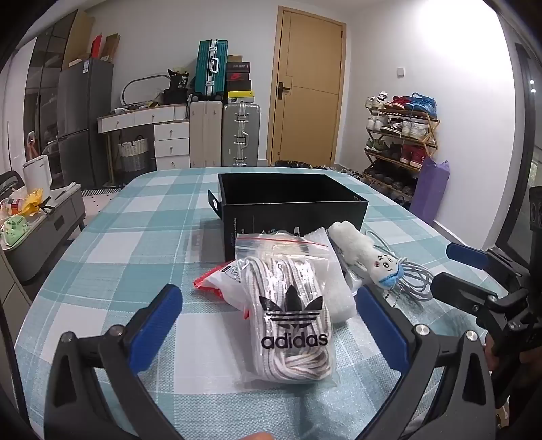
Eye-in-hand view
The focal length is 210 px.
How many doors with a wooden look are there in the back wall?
There is one door in the back wall.
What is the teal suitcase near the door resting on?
It is resting on top of a grey suitcase.
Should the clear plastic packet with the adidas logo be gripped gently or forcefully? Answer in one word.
Gently
The wooden shoe rack at (401, 135) is how far from the camera? Roughly is fine.
124 centimeters
